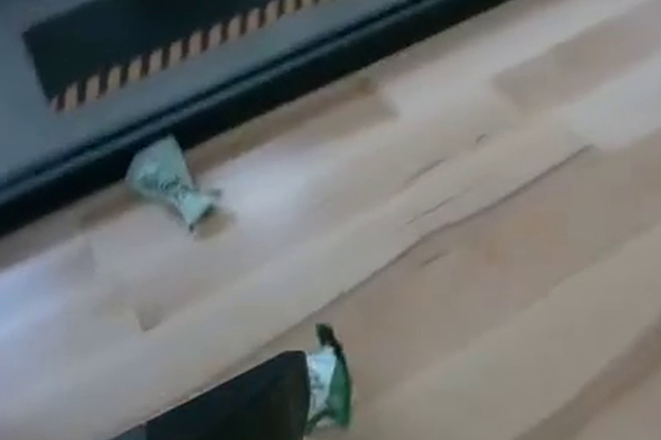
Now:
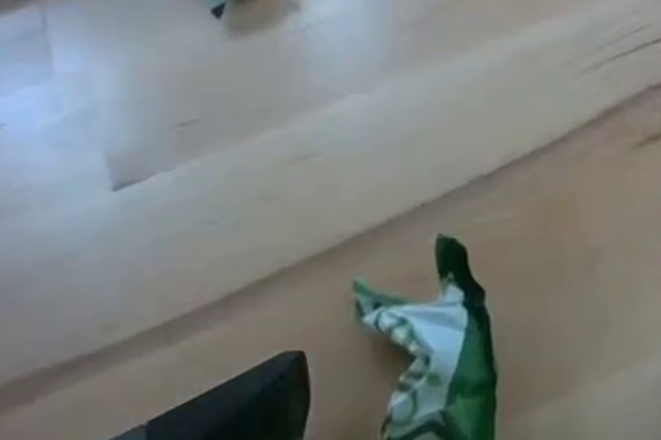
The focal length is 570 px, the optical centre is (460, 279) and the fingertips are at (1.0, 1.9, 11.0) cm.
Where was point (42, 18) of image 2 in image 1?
[87, 243]
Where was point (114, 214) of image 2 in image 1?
[143, 343]
